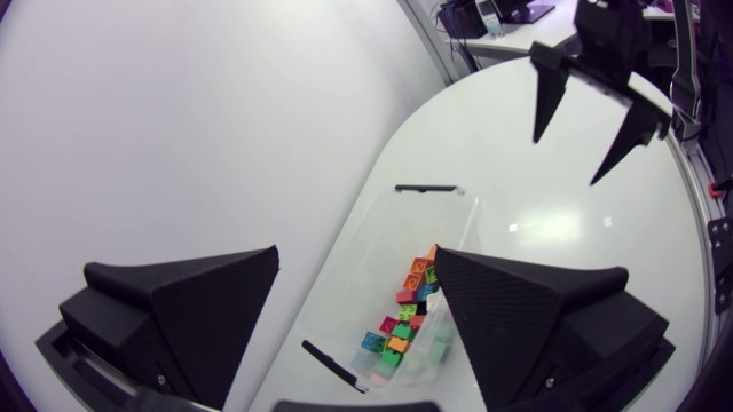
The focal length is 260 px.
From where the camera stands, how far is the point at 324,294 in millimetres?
348

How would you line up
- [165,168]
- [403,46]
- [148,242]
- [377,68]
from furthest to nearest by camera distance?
[403,46]
[377,68]
[165,168]
[148,242]

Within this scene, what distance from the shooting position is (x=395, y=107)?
1.009 meters

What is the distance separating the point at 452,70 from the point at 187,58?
91.8cm

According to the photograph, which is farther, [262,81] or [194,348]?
[262,81]

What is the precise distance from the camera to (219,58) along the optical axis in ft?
1.662

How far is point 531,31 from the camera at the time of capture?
33.49 inches

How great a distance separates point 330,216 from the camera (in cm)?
72.3

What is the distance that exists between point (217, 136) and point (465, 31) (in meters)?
1.294

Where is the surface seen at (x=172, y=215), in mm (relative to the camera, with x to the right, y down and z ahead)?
(-364, 58, 421)

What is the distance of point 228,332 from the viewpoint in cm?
6.2

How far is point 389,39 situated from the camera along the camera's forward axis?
1.056 metres

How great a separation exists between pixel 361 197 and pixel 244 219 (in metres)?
0.360

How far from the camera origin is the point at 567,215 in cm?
35.4

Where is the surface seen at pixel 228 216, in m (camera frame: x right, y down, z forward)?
(-0.276, 0.066, 0.514)

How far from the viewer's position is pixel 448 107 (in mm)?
837

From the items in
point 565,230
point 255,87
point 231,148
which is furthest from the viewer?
point 255,87

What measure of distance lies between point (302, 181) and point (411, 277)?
370 millimetres

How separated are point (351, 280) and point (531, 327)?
351 millimetres

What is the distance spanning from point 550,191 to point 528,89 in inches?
16.12

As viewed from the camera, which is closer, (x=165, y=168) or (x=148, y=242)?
(x=148, y=242)

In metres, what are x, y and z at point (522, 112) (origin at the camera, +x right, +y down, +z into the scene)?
(0.463, -0.205, 0.592)

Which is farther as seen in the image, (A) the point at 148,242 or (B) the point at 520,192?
(B) the point at 520,192
